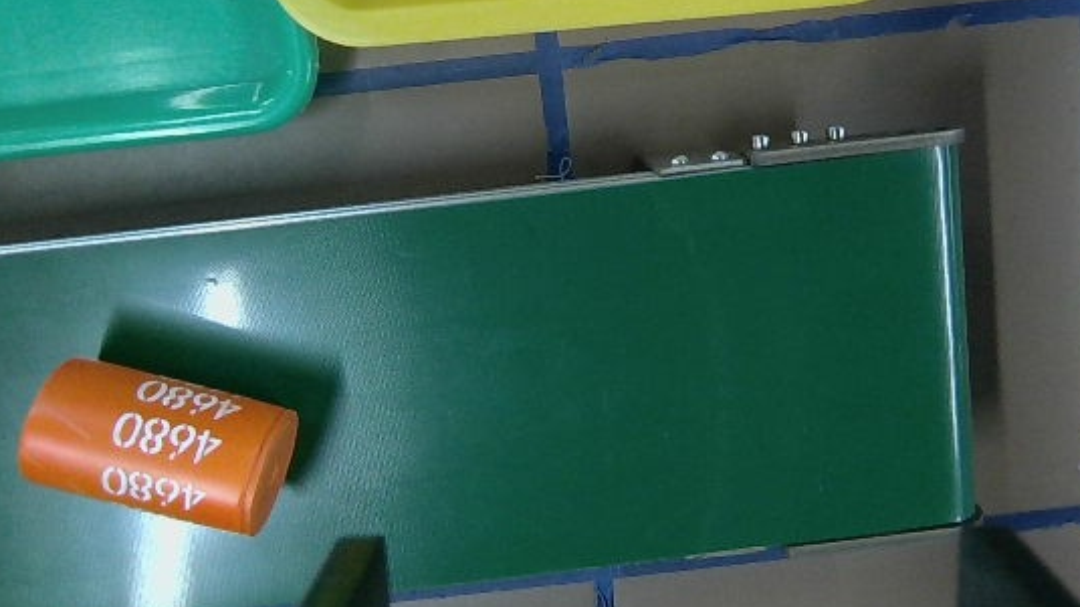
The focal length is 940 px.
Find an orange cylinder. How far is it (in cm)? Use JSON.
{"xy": [116, 434], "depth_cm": 33.6}
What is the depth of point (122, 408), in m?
0.340
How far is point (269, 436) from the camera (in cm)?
34.1
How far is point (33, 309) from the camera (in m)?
0.346
